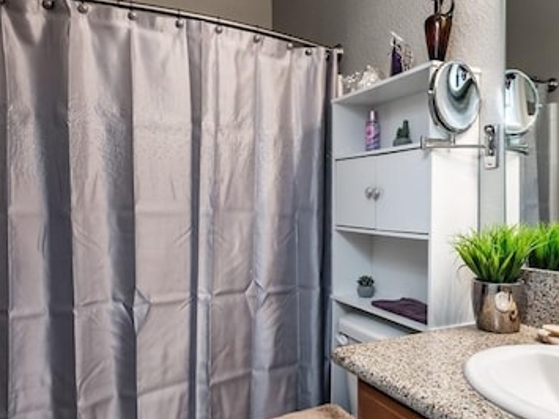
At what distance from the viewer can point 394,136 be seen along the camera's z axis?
171cm

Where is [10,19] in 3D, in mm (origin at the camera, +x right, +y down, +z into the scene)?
(-813, -587, 1631)

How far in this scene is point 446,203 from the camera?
4.21 ft

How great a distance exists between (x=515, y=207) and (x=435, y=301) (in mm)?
361

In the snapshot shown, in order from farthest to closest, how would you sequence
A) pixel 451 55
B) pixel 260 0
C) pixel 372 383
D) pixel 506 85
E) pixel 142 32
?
pixel 260 0 → pixel 142 32 → pixel 451 55 → pixel 506 85 → pixel 372 383

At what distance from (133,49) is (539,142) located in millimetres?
1354

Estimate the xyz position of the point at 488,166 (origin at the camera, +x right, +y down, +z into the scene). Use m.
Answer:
(0.64, -0.13, 1.30)

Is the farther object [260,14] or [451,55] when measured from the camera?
[260,14]

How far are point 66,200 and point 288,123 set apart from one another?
2.72 feet

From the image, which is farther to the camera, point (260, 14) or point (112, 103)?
point (260, 14)

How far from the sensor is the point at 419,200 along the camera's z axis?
132cm

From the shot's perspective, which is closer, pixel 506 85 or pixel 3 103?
pixel 506 85

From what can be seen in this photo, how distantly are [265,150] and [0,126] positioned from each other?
831 mm

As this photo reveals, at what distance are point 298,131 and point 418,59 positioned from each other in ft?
1.81

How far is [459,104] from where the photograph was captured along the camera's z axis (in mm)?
1295

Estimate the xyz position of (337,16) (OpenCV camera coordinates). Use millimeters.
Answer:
(292, -914, 2192)

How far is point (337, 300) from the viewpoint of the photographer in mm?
1837

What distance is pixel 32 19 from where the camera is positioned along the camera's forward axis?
1644mm

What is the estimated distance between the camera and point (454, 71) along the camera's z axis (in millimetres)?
1291

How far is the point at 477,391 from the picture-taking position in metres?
0.70

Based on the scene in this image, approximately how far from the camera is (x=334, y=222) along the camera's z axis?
1858 millimetres

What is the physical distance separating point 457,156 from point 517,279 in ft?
1.39

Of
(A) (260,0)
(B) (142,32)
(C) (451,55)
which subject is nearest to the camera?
(C) (451,55)
